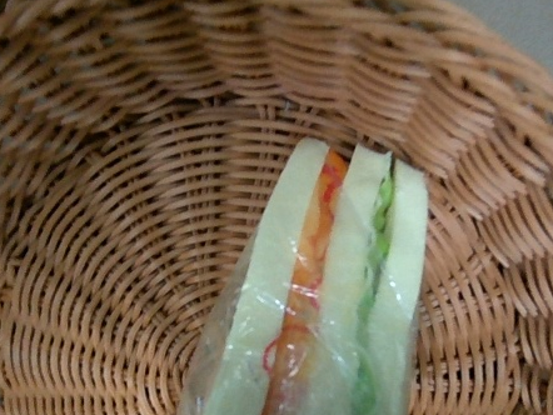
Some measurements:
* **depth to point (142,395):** 0.20 metres
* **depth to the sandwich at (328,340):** 0.12 metres
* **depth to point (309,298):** 0.13 metres
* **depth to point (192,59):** 0.17 metres
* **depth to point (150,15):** 0.15 metres
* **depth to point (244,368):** 0.12 metres
